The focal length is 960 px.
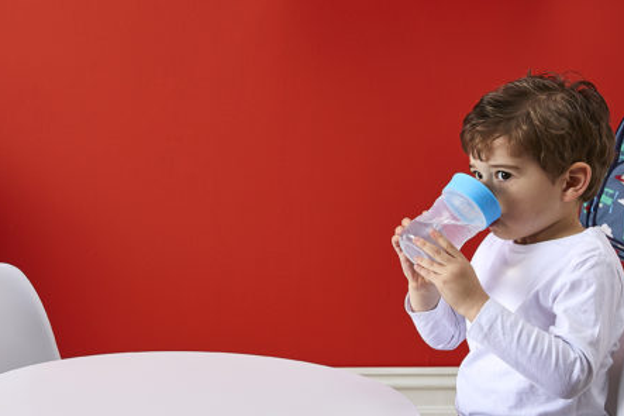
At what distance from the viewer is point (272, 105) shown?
102 inches

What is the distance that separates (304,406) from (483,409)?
0.30 metres

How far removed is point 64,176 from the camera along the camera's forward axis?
259 cm

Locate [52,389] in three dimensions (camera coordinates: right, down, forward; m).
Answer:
(-0.34, 0.24, 1.28)

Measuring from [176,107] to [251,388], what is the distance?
140 cm

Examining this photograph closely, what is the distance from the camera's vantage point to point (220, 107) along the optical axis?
8.49 ft

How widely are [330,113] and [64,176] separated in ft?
2.39

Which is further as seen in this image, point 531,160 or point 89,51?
point 89,51

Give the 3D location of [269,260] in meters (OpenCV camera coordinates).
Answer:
(-0.12, 0.14, 2.63)

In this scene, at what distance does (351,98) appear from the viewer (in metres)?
2.60

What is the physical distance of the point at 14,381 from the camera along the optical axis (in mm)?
1319

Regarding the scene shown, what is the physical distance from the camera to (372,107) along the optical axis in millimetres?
2608

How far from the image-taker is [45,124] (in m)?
2.58

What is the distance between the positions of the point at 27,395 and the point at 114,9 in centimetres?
153

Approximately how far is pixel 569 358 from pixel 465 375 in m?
0.25

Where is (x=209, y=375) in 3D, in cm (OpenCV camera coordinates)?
(-15, 24, 138)

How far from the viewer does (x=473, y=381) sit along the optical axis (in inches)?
55.8

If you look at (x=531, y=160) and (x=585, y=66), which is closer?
(x=531, y=160)

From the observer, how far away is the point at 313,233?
2.63 m

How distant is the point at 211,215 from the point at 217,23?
1.68ft
